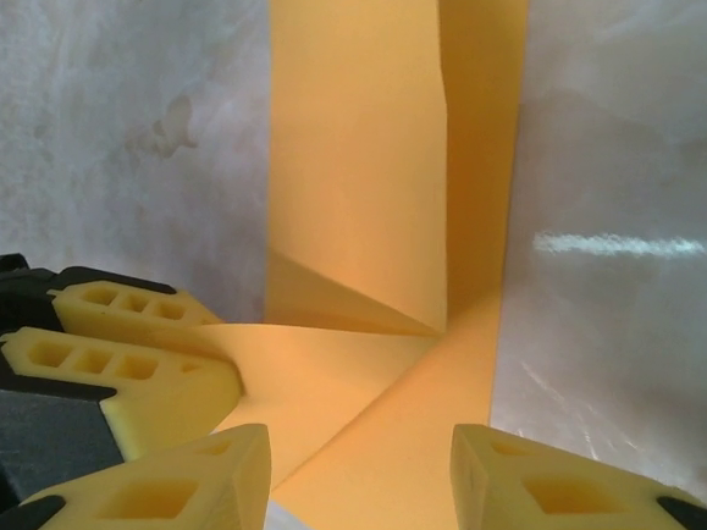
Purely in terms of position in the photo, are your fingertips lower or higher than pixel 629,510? higher
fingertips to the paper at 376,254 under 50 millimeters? no
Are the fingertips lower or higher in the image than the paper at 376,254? lower
